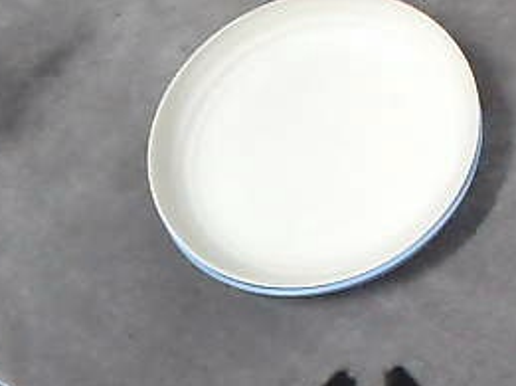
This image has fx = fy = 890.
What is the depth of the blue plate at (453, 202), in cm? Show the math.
True size ≈ 20.2 cm
Edges: (151, 198), (477, 89)
Size in the image = √((477 − 151)² + (198 − 89)²) = 344 px
Distance = focal length × true size / size in the image = 890 × 20.2 / 344 = 52.3 cm
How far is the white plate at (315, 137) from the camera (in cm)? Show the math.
True size ≈ 20.2 cm
Edges: (149, 176), (481, 110)
Size in the image = √((481 − 149)² + (176 − 110)²) = 338 px
Distance = focal length × true size / size in the image = 890 × 20.2 / 338 = 53.2 cm
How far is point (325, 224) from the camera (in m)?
0.512
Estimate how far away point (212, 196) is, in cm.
54.0
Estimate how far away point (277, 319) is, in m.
0.501
